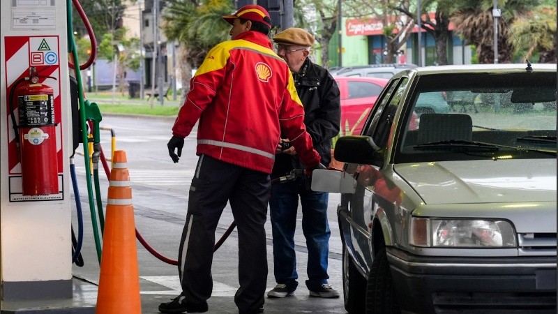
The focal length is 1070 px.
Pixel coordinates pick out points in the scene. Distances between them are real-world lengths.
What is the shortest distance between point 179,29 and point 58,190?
32.9 m

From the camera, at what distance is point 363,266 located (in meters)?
6.10

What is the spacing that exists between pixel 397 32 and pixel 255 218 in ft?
177

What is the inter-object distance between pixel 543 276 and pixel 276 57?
8.23 feet

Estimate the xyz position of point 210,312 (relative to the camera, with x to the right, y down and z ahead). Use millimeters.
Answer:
(-431, 974, 6711)

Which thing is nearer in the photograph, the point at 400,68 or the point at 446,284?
the point at 446,284

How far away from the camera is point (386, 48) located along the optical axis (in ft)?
200

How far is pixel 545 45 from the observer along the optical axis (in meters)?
39.5

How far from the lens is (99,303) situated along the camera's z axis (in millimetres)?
5766

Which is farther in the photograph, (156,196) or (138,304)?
(156,196)

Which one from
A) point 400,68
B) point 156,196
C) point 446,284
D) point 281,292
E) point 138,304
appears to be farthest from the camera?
point 400,68

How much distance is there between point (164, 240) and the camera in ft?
35.2

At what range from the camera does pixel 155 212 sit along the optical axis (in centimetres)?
1349

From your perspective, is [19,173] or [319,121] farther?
[319,121]

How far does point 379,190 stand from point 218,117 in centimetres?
121

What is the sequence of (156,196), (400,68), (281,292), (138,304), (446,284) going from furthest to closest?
(400,68), (156,196), (281,292), (138,304), (446,284)

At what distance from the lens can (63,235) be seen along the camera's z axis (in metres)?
6.03

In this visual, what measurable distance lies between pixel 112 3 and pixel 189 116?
2605 inches

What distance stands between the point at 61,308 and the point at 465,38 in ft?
128

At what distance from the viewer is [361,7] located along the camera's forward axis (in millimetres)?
55969

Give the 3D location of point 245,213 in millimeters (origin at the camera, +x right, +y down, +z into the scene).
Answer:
(-200, 344, 6469)

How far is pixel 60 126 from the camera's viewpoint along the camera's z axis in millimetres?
6098

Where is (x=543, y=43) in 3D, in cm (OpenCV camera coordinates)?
(977, -418, 3947)
